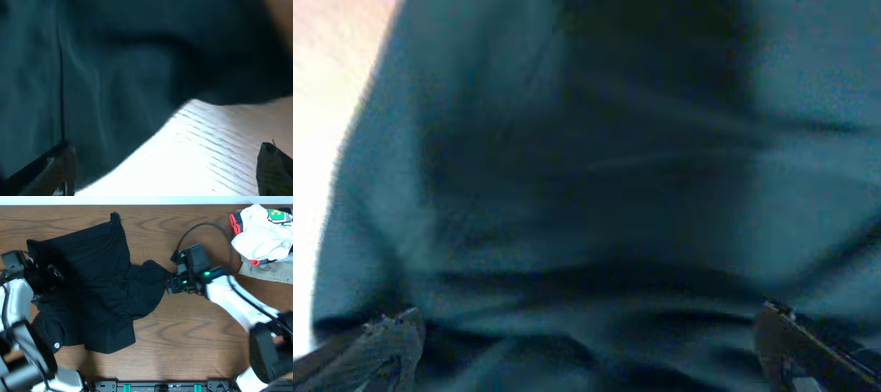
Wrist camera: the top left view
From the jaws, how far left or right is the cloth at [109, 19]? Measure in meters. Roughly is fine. 0.04 meters left
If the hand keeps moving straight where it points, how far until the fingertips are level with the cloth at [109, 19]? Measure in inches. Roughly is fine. roughly 4 inches
